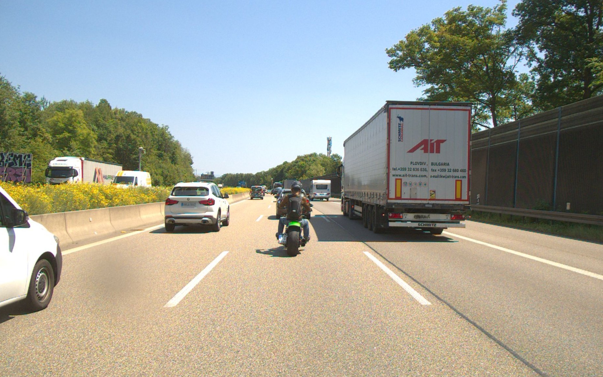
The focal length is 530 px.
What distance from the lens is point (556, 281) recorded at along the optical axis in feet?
29.1

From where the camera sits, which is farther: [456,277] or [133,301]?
[456,277]

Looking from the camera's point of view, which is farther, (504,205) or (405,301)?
(504,205)

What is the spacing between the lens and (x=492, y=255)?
40.6 feet

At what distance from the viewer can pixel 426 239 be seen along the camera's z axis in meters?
16.1

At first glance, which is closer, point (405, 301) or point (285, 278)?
point (405, 301)

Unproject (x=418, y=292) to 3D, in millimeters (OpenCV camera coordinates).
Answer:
(1744, 1479, 7836)

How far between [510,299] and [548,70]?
51758 mm

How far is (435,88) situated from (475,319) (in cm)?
5961

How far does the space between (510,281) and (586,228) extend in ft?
36.3

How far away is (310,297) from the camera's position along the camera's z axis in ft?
24.4

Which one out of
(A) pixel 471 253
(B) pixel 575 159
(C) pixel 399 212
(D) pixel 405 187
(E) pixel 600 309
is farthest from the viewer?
(B) pixel 575 159

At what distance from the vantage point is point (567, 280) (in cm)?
908

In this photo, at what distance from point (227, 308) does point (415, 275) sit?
397 cm

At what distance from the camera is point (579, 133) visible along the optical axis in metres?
21.4

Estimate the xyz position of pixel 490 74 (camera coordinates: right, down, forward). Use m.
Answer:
(19.77, -11.34, 55.07)

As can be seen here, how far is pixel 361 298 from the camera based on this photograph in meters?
7.37

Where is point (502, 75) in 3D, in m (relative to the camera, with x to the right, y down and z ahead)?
(19.71, -10.54, 51.61)

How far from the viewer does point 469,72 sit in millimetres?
50442

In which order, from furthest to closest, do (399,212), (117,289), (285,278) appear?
(399,212) → (285,278) → (117,289)

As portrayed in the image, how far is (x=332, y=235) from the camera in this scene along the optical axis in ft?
56.5

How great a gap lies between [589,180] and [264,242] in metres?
13.6

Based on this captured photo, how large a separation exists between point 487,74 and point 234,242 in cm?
4473
